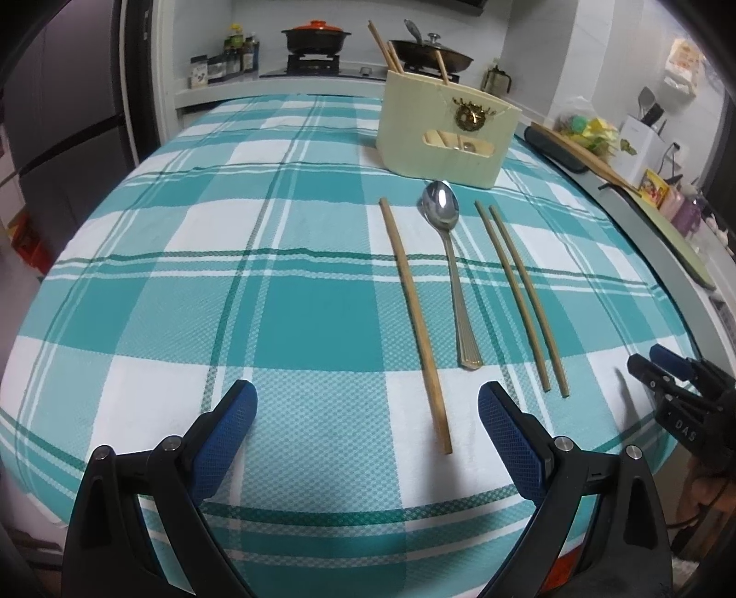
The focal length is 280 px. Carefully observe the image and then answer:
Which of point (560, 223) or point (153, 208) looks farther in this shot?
point (560, 223)

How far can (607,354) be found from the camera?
181mm

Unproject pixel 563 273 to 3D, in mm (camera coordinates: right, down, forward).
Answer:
(208, -33, 244)

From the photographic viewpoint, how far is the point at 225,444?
8.2 cm

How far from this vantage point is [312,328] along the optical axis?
16.6 cm

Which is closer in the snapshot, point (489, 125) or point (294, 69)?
point (489, 125)

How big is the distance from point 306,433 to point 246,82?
0.85 meters

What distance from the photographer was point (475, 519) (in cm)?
10.0

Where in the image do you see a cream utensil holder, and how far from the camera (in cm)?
[444,134], 27.5 cm

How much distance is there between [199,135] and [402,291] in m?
0.48

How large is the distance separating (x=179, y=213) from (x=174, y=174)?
115mm

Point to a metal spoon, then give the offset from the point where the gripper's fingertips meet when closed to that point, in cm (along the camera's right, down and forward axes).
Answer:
(453, 276), offset (6.7, -5.6, 7.8)

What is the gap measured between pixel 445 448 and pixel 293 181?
28.2 centimetres

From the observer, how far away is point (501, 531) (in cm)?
9.6

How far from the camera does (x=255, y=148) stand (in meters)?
0.34

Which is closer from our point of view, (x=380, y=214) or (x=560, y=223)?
(x=380, y=214)

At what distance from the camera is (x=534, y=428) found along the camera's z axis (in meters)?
0.07

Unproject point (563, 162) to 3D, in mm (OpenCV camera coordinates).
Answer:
(466, -334, 486)

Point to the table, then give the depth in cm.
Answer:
(152, 295), 16.3 cm

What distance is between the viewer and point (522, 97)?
2.697ft
